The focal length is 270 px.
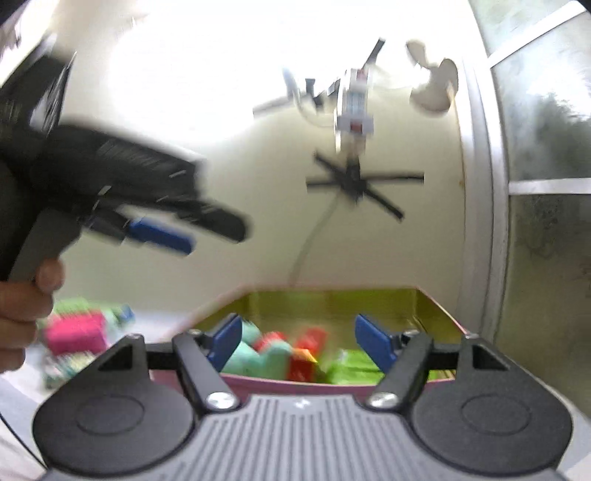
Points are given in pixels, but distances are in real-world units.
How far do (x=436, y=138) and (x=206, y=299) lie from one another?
545mm

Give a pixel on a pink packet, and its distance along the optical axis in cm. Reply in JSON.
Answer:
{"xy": [73, 332], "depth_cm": 29.1}

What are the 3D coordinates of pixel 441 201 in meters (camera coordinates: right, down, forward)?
(0.269, -0.102, 0.473)

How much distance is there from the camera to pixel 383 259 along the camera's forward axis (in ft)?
1.60

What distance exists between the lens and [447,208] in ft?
1.56

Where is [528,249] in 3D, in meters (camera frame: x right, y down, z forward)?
(0.401, -0.009, 0.364)

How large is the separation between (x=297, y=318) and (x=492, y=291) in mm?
392

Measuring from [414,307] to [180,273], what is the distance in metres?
0.43

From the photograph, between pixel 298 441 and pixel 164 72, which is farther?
pixel 164 72

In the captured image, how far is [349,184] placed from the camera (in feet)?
1.54

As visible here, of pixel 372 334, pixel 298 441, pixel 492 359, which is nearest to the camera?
pixel 298 441

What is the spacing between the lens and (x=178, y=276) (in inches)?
19.23

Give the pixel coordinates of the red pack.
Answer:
[306,358]

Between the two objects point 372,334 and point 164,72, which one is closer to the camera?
point 372,334

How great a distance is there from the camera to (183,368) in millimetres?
71

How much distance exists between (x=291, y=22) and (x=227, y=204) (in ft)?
1.37

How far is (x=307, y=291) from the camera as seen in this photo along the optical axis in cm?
45.2

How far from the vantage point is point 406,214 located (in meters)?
0.48

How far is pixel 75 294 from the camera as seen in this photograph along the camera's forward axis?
482 millimetres
